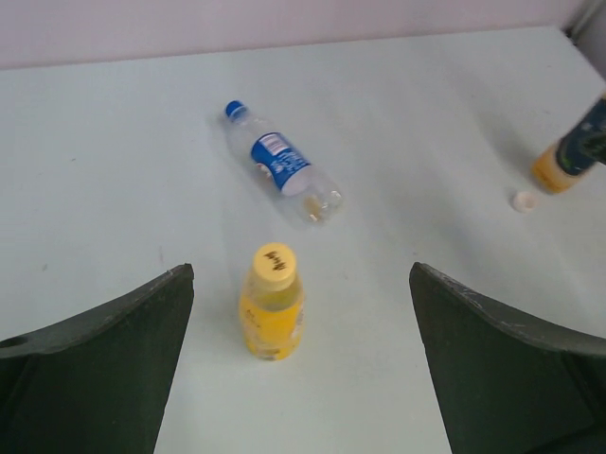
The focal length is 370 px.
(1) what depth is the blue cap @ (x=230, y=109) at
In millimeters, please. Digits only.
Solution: 560
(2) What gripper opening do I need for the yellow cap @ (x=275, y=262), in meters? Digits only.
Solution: 0.029
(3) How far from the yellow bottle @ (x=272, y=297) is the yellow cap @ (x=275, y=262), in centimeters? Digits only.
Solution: 3.2
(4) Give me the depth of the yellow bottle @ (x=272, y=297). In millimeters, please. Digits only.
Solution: 267
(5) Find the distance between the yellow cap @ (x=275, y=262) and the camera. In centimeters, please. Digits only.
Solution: 24.9
